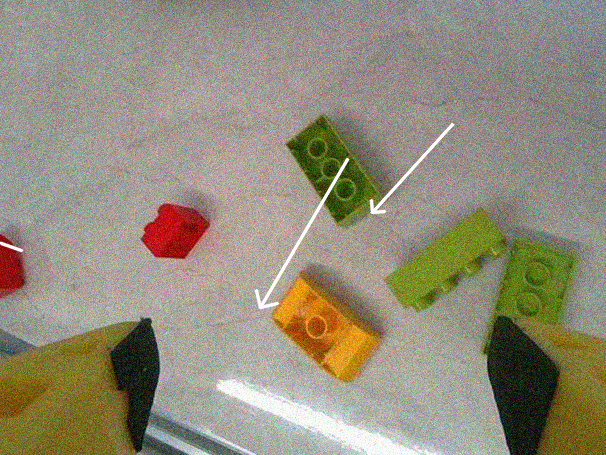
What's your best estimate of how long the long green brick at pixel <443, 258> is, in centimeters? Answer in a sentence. End to end, the long green brick at pixel <443, 258> spans about 6.3 centimetres.
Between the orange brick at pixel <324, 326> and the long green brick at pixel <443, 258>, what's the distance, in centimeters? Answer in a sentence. The segment joining the orange brick at pixel <324, 326> and the long green brick at pixel <443, 258> has a length of 8.3 centimetres.
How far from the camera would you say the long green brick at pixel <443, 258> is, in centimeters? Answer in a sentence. The long green brick at pixel <443, 258> has a depth from the camera of 24.7 centimetres.
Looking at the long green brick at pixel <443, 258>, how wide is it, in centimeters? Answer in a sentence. To grasp the long green brick at pixel <443, 258>, the gripper must open about 2.1 centimetres.
